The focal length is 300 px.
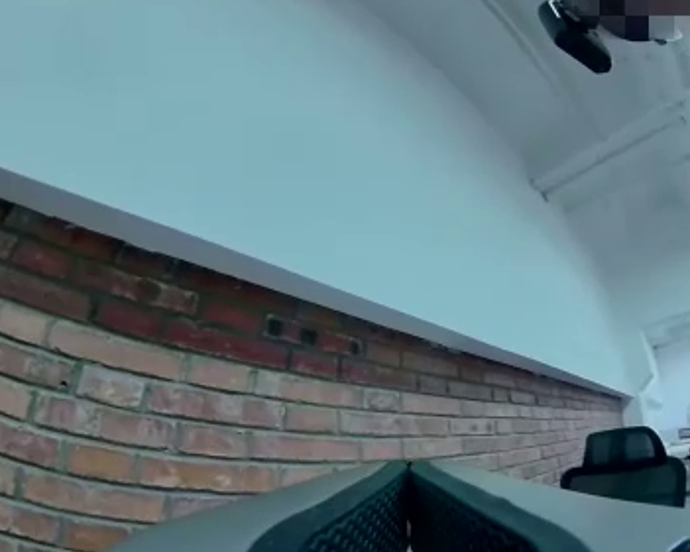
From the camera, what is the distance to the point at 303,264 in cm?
52.9

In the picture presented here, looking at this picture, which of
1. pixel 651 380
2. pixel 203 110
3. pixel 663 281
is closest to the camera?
pixel 203 110

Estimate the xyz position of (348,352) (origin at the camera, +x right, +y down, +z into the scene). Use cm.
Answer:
(0.6, 17.2, 65.6)

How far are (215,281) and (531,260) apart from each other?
1.261 m

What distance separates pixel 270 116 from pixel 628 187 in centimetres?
294.2

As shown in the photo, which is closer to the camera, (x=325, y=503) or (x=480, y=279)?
(x=325, y=503)

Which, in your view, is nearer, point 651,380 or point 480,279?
point 480,279

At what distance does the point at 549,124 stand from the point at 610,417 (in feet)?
7.413

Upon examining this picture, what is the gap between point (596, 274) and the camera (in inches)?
87.79

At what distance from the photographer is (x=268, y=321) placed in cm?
58.9

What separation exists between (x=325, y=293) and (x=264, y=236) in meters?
0.153

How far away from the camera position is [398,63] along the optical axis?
4.069 ft

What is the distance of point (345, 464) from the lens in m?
0.533

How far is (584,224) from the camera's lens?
2.336 meters

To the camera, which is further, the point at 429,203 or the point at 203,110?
the point at 429,203

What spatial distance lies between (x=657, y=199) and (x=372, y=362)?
3276 millimetres

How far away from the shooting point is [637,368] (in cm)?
187.7

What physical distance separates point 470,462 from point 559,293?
1041 millimetres

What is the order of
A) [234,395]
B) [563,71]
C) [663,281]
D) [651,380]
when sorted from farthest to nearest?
[663,281]
[651,380]
[563,71]
[234,395]

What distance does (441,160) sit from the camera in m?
1.035

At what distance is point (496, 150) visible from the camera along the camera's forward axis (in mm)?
1561

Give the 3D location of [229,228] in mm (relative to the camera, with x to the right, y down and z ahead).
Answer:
(-187, -78, 480)

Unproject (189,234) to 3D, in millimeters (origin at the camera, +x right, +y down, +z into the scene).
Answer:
(-235, -66, 442)
